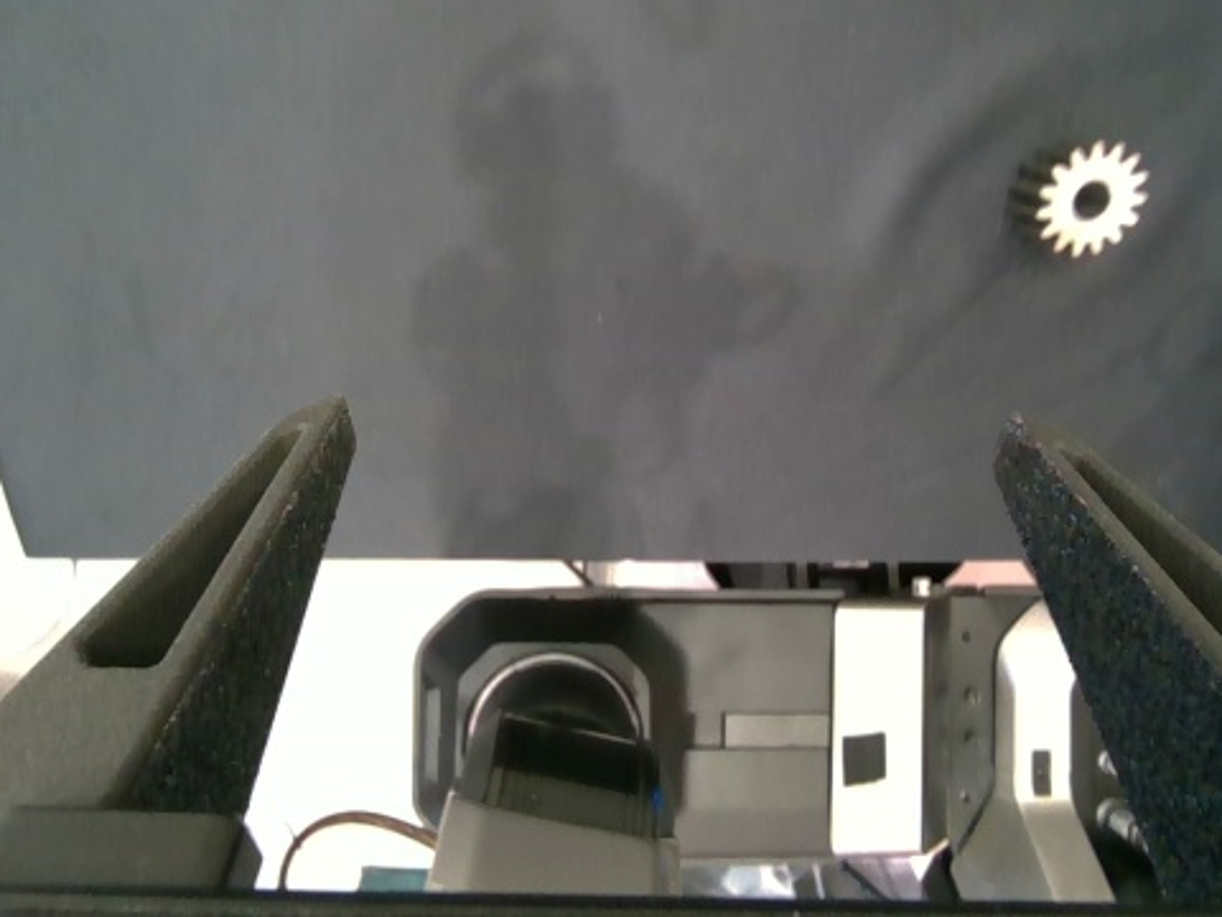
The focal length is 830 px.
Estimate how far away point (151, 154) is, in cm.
31.4
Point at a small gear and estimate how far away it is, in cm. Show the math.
Position in the image: (1078, 194)
Edges: (1068, 152), (1096, 252)
Size in the image = √((1096 - 1068)² + (252 - 152)²) = 104 px
Actual size ≈ 4.1 cm
Distance = focal length · actual size / size in the image = 830 · 4.1 / 104 = 32.7 cm
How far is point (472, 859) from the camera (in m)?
0.25
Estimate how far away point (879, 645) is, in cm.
46.1
